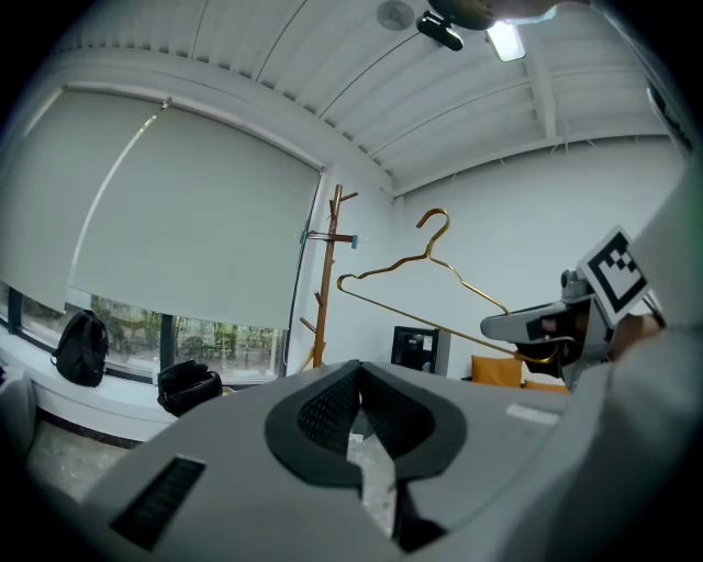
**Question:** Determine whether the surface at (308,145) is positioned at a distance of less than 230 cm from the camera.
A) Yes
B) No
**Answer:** A

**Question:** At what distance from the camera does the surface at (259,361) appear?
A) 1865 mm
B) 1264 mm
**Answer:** B

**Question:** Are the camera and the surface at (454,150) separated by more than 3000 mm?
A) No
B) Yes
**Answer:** A

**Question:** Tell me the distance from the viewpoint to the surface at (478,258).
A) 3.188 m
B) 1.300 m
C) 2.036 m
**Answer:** B

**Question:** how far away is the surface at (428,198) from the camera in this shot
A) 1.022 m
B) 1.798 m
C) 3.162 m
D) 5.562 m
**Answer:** B

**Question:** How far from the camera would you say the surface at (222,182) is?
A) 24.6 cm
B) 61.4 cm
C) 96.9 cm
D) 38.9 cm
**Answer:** C

